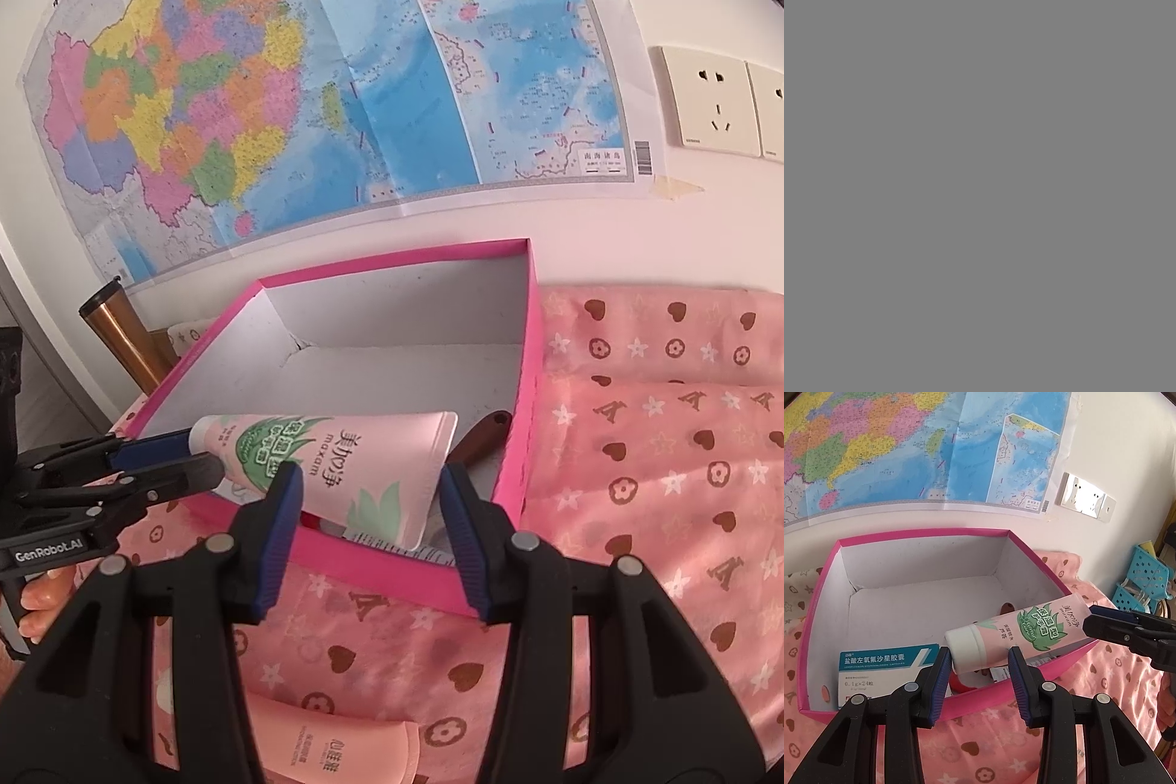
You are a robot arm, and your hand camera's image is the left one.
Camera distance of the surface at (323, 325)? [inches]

16 inches.

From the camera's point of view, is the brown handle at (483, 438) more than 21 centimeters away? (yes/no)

Yes.

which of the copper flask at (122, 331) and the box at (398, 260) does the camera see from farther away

The copper flask.

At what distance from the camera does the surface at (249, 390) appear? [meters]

0.39 meters.

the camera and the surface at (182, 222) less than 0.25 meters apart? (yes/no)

No.

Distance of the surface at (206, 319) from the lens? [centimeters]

52 centimeters.

